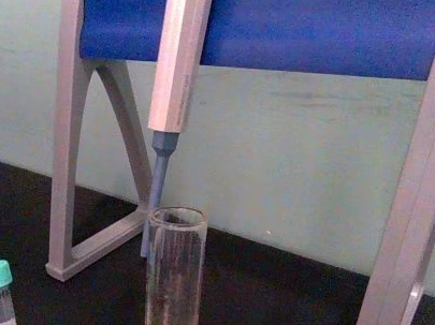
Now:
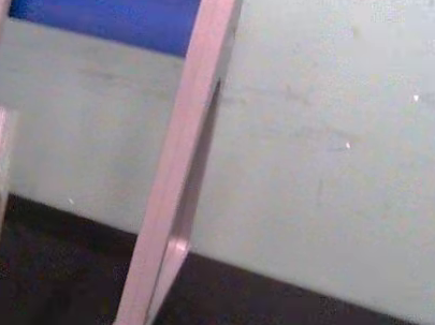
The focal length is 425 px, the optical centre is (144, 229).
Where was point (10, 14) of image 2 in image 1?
[201, 62]
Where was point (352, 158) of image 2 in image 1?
out of view
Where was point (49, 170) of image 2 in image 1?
[245, 201]
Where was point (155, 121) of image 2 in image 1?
[370, 141]
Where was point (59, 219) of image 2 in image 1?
[258, 254]
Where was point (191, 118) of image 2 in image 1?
out of view
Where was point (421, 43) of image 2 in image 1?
out of view
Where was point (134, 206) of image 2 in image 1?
[346, 238]
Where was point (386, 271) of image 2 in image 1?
out of view
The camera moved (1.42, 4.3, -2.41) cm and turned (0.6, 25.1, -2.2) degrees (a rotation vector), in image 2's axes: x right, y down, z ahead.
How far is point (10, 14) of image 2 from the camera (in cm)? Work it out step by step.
Same point in image 1: (201, 62)
Lens distortion: small
Corrected for the turn = (201, 62) rotated by (-0.6, -25.1, 2.2) degrees = (17, 60)
Disparity in y = 60 - 14 = 46 px
Pixels from centre = 60 - 229 = -169 px
Depth = (focal length · move down - pixels from centre · move ahead) / disparity = (425 · 4.3 - (-169) · (-2.41)) / 46 = (1827.5 - 407.29) / 46 = 1420.21 / 46 = 30.9 cm
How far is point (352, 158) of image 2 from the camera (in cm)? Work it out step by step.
Same point in image 1: out of view, so can't triangulate
Depth ≈ 38.6 cm
